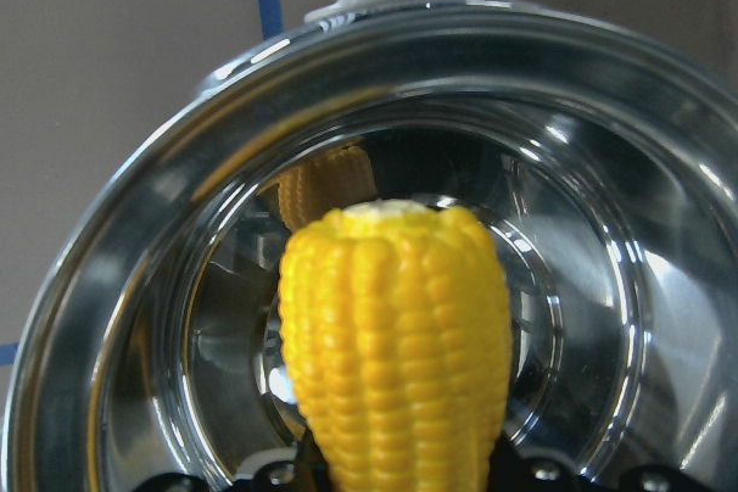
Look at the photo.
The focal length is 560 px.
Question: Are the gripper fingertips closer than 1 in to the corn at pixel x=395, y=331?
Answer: No.

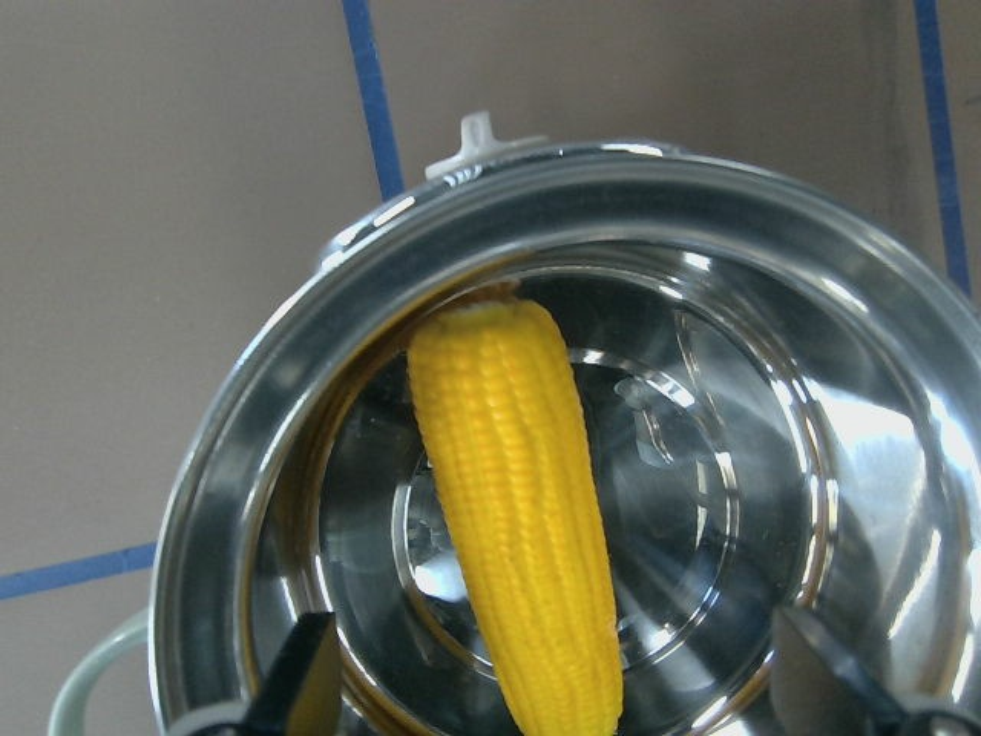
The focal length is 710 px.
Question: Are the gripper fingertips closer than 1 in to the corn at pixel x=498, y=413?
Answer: No.

